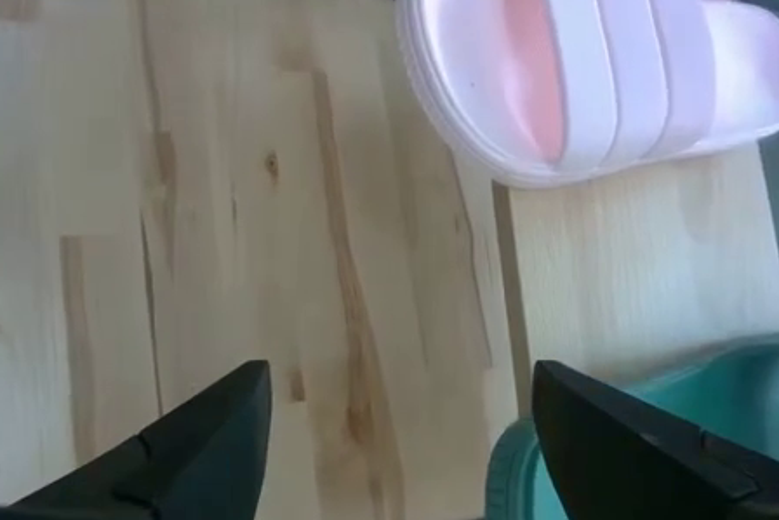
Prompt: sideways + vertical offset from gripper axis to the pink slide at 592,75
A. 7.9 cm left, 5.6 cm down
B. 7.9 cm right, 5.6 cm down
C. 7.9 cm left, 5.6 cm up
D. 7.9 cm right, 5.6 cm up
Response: D

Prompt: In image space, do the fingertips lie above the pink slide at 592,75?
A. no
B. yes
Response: A

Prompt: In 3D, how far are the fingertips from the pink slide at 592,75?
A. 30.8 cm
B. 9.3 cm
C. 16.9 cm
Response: C

